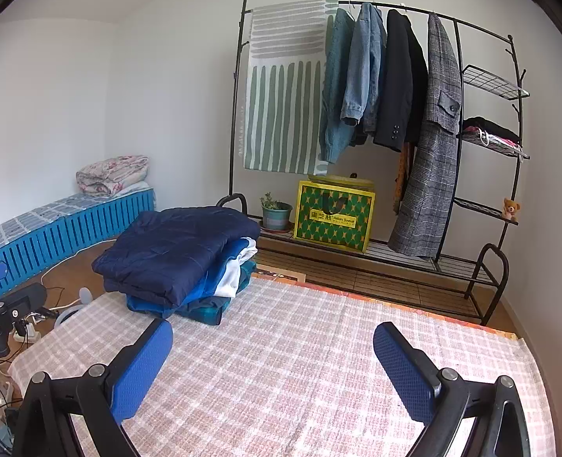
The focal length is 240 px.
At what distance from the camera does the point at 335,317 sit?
0.488 metres

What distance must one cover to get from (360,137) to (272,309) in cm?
90.6

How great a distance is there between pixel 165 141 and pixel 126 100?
2.543 feet

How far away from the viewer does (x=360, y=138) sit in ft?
3.472

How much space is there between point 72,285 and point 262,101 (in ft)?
4.716

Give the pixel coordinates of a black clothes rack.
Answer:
[458, 135]

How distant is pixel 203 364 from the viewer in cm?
34.9

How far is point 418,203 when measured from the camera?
0.774 metres

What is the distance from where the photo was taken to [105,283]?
0.435 metres

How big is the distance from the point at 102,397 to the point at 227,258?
42.5cm

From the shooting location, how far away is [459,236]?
1.205m

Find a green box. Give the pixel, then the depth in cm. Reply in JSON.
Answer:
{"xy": [334, 220], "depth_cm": 102.1}

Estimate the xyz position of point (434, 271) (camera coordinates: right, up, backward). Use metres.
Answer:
(0.693, -0.175, -0.919)

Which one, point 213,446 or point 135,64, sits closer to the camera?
point 213,446

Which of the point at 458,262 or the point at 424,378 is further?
the point at 458,262

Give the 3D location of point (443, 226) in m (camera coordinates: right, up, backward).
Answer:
(0.673, 0.024, -0.840)

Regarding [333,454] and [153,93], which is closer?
[333,454]

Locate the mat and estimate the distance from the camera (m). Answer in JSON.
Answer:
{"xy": [289, 370], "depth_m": 0.349}

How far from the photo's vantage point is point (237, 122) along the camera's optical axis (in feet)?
3.890

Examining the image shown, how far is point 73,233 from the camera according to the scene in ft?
4.210
